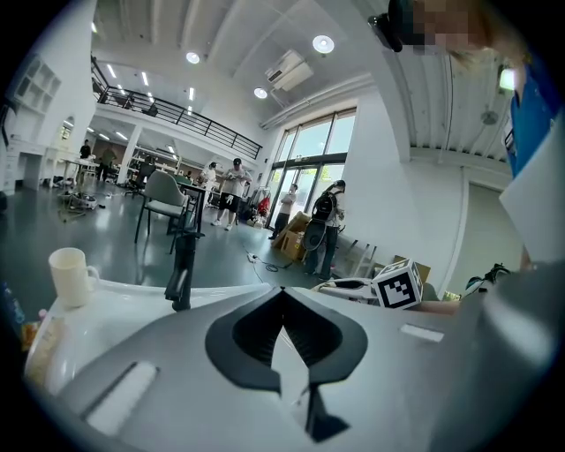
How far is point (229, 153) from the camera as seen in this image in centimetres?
523.7

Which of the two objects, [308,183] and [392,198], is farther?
[308,183]

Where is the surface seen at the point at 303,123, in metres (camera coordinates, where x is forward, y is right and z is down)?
(4.542, 0.880, -3.884)

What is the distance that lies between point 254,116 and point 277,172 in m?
3.31

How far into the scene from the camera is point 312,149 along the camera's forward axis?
402.8cm

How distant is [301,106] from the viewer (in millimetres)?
3923

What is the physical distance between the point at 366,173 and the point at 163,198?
10.500 feet

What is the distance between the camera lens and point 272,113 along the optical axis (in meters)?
5.62

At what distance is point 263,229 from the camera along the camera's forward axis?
4479mm

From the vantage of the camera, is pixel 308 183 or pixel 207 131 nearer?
pixel 308 183

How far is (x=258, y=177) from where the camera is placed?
5.69 meters

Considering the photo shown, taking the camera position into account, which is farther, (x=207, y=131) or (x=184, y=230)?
(x=207, y=131)

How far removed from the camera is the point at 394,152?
1922 millimetres

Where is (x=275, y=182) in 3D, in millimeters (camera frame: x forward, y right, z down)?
(5137, -203, -1538)

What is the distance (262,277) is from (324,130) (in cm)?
463.2

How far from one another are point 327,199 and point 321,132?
3439mm

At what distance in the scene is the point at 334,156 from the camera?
327.3 cm
